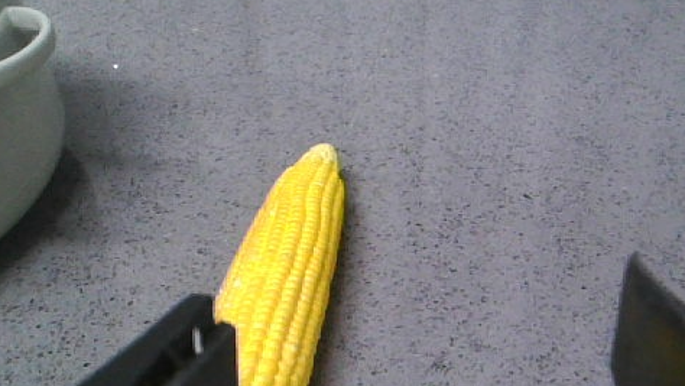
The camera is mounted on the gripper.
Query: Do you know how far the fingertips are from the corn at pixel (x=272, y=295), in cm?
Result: The gap is 21.1 cm.
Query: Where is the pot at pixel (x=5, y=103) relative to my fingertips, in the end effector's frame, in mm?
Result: Using the gripper's own axes, the move from the fingertips to the pot at pixel (x=5, y=103) is 204 mm to the left, 34 mm down and 240 mm forward.
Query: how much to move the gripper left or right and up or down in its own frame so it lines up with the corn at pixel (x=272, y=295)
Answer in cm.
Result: Move 6.4 cm to the left and 10.2 cm down.
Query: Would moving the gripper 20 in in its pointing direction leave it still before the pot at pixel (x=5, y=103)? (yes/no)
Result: No
